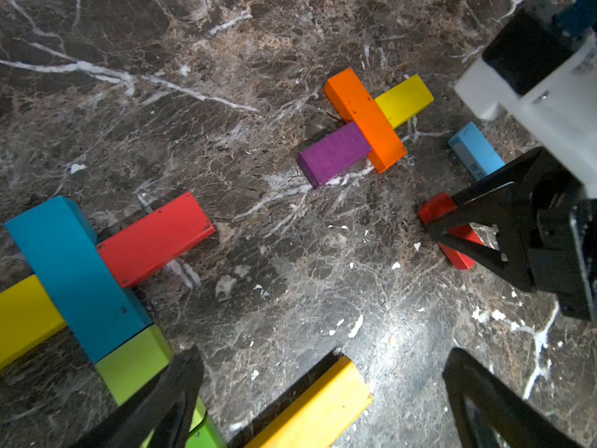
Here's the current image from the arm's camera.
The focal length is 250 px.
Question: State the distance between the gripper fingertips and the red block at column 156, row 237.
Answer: 0.126m

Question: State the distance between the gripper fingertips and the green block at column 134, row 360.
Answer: 0.118m

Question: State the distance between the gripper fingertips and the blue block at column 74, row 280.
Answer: 0.147m

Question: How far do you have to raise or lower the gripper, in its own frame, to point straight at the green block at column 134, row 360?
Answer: down by 0.045m

